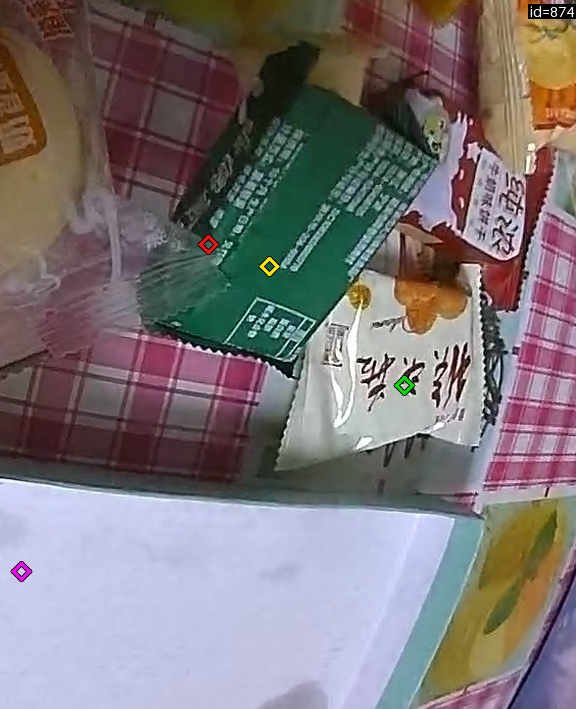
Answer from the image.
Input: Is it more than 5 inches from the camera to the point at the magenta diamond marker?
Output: yes
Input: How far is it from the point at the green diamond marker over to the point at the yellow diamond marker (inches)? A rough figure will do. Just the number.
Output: 3
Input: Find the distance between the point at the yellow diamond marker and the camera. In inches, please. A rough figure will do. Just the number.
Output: 6
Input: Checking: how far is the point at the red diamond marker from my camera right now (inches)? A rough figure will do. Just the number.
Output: 5
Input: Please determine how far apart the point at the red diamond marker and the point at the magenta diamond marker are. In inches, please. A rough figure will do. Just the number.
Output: 4
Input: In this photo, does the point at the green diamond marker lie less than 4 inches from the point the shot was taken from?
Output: no
